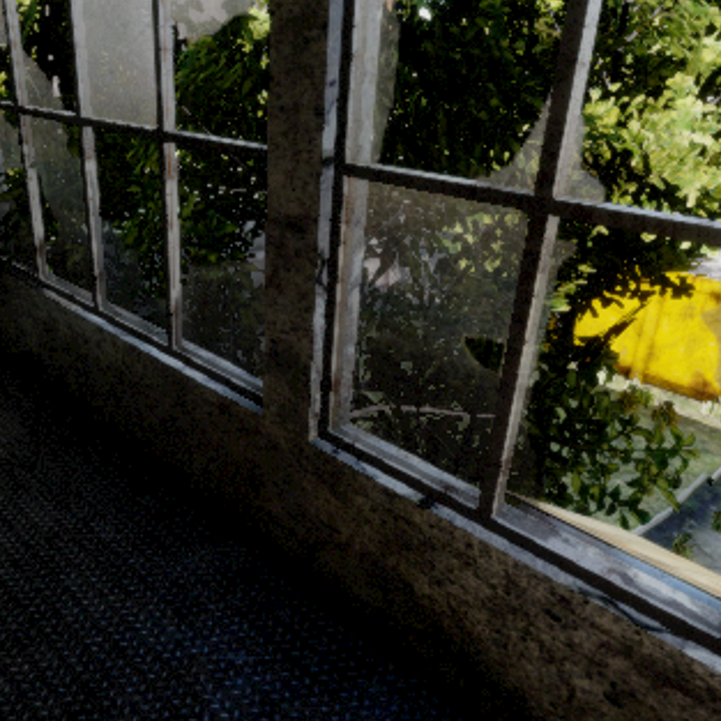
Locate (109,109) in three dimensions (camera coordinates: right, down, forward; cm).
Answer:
(-561, -558, 1592)

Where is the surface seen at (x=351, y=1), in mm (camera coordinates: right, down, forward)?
(-58, -1366, 2920)

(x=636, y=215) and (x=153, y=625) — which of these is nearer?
(x=636, y=215)

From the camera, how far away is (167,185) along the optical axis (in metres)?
4.05

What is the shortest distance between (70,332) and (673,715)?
4.34 meters

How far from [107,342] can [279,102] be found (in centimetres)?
238

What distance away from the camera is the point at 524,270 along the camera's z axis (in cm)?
273

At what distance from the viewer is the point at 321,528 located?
3778 mm

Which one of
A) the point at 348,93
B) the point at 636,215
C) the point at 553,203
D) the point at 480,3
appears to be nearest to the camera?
the point at 636,215

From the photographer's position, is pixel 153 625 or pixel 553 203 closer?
pixel 553 203

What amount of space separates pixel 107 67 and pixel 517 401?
17.5 m

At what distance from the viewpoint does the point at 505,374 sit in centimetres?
289

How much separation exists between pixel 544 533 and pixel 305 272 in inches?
58.5

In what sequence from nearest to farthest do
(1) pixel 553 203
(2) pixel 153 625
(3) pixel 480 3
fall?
(1) pixel 553 203
(2) pixel 153 625
(3) pixel 480 3

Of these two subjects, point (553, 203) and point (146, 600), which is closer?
point (553, 203)

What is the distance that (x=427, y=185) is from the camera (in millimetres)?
2907

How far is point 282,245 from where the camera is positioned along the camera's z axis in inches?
135

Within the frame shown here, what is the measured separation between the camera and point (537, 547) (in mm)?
2995

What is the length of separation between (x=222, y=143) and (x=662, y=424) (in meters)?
13.9

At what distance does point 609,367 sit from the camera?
6.16m

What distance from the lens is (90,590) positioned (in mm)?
3790

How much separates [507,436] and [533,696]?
1096 millimetres

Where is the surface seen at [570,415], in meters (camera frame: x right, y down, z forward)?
(1.54, 0.43, 5.97)
